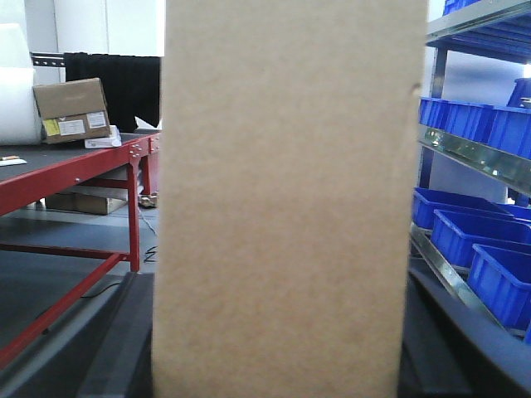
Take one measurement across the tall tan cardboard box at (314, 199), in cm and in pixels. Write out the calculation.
Real size: about 4.4 cm
Edge pixels: (163, 194), (409, 203)
Size in the image = sqrt((409 - 163)^2 + (203 - 194)^2) = 246 px
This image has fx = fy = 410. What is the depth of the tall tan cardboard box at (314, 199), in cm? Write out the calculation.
Distance from the camera = focal length * real size / size in the image = 410 * 4.4 / 246 = 7.3 cm
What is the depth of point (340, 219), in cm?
7.4
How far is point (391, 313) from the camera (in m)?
0.08
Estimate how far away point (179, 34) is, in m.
0.07
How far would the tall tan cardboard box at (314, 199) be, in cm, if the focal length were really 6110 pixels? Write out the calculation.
Distance from the camera = focal length * real size / size in the image = 6110 * 4.4 / 246 = 109.3 cm
